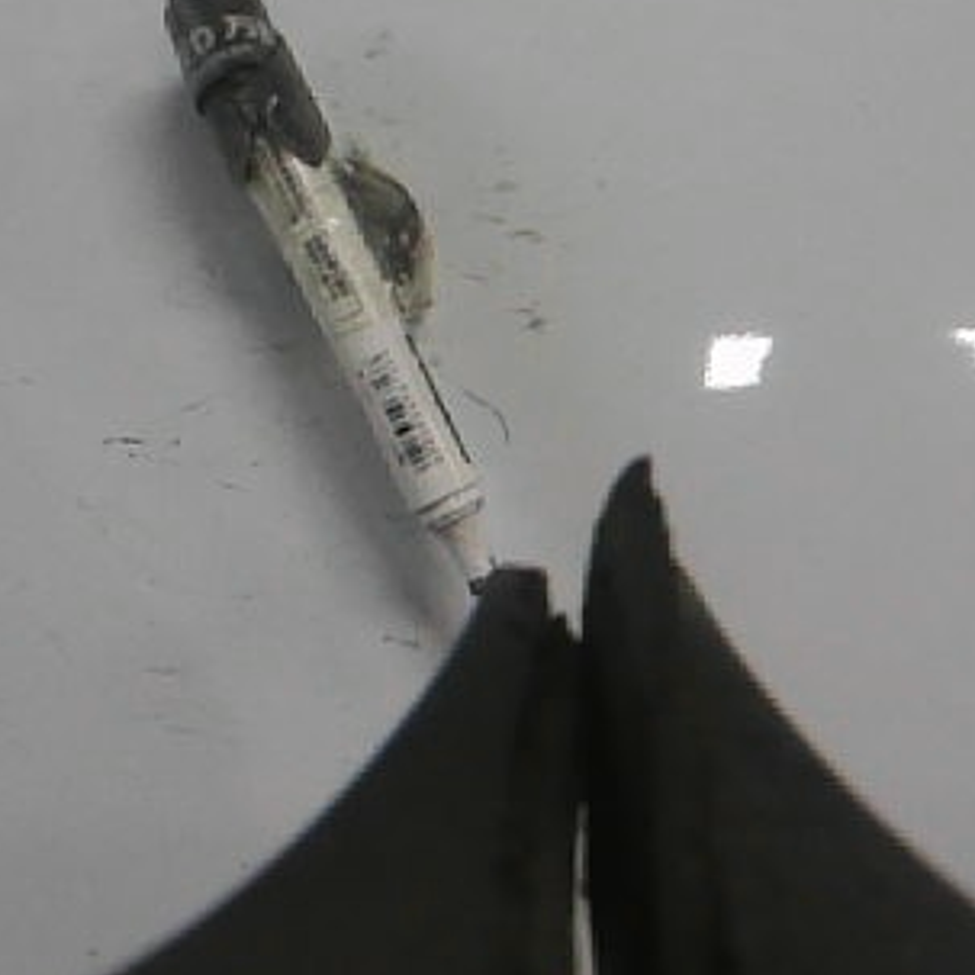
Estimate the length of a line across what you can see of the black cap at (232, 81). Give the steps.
Actual size ≈ 2.1 cm
Edges: (194, 101), (292, 52)
Apparent size = √((292 - 194)² + (101 - 52)²) = 110 px
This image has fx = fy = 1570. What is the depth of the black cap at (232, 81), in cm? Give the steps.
Depth = focal length × actual size / apparent size = 1570 × 2.1 / 110 = 30.0 cm
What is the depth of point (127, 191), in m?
0.331
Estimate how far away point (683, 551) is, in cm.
32.5
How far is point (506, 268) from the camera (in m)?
0.331
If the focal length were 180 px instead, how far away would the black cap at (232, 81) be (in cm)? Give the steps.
Depth = focal length × actual size / apparent size = 180 × 2.1 / 110 = 3.4 cm
